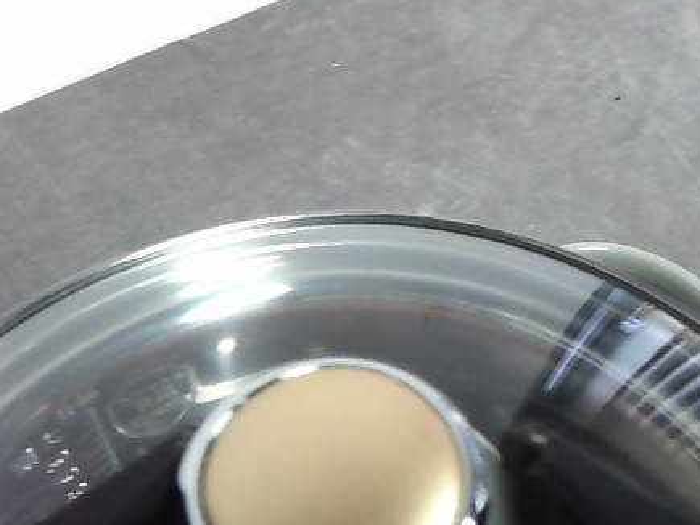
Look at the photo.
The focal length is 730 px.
If I'm looking through this camera, how far away is the surface at (395, 350)?
Answer: Roughly 178 millimeters.
300 millimeters — is the surface at (160, 256) closer than that to the camera? Return a boolean.
Answer: True
Guess how far the surface at (247, 308) is from the lens.
Answer: Roughly 182 millimeters.
